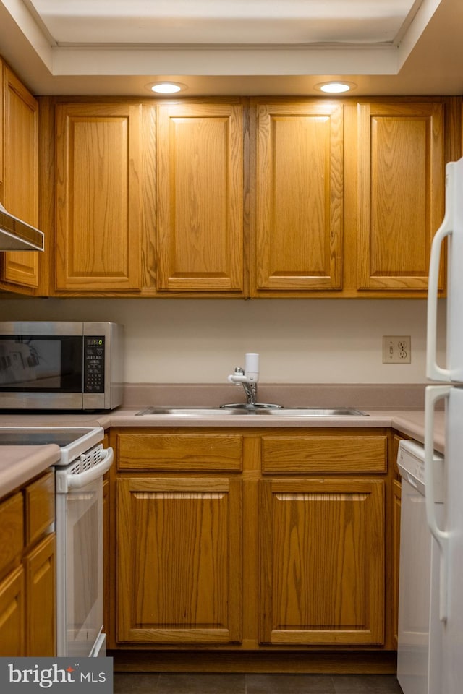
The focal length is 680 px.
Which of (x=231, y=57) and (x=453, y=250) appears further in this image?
(x=231, y=57)

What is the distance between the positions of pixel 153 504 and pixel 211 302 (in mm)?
970

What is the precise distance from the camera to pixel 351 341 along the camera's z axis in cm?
301

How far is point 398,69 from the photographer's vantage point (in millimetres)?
2496

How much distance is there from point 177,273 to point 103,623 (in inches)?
52.6

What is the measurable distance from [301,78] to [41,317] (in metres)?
1.49

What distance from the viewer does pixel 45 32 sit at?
7.91ft

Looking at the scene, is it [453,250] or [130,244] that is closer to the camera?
[453,250]

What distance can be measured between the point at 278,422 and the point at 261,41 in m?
1.39

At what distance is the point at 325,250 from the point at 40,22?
52.0 inches

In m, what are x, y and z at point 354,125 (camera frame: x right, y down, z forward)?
(0.49, -0.89, 2.72)

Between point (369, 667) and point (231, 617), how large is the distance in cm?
54

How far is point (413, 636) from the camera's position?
1.98 metres

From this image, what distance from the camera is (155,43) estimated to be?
2.51 metres

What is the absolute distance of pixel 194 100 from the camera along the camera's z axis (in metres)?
2.73

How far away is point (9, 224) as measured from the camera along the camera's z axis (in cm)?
168

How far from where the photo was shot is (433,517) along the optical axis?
1.66 metres

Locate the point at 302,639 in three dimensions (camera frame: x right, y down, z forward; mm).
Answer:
(254, 1045, 2422)

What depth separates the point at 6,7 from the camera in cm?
202

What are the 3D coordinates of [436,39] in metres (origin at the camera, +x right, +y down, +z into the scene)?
(0.68, -1.02, 2.24)

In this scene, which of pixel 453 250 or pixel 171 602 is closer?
pixel 453 250
